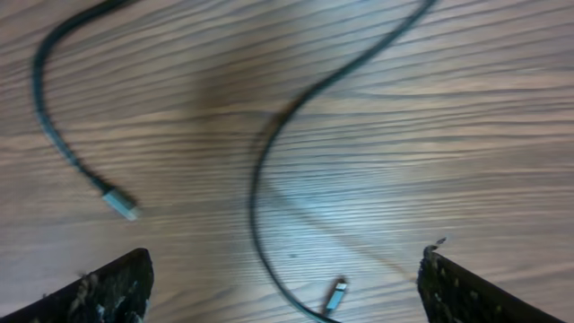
### In the direction the gripper is pointing, how far off is the small silvery plug seen at <336, 294>?
1: 31.9 cm
2: 53.7 cm
3: 18.9 cm
4: 11.2 cm
4

### Where does the small silvery plug seen at <336, 294> sit, left or right, with respect to the gripper?
1: right
2: left
1

### Determine the vertical component, in the gripper camera image, of the small silvery plug seen at <336, 294>'s offset from the gripper's pointing line.
1: 15.1 cm up
2: 15.1 cm down
2

